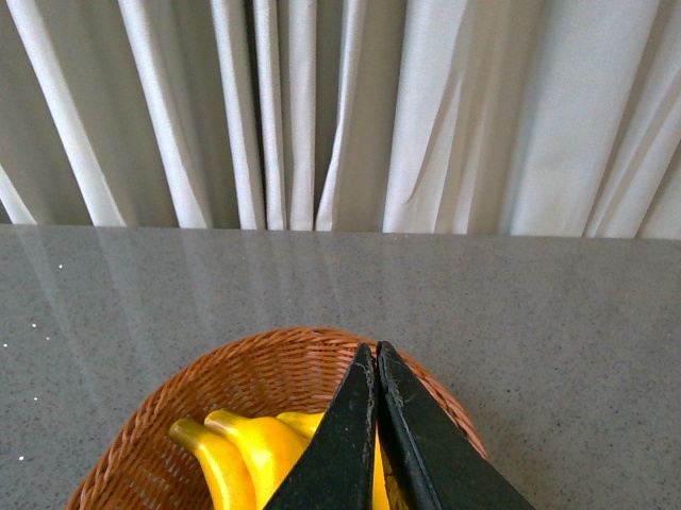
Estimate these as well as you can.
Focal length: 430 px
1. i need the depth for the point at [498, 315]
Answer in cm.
The point at [498, 315] sits about 46.3 cm away.
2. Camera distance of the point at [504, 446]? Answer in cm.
Somewhere near 33.2 cm.
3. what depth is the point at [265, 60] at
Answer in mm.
The camera is 489 mm from the point at [265, 60].
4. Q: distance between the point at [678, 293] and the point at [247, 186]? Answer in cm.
About 55.3 cm, straight-line.
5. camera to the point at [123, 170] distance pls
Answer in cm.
It's 61.2 cm away.
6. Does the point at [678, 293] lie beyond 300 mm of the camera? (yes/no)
yes
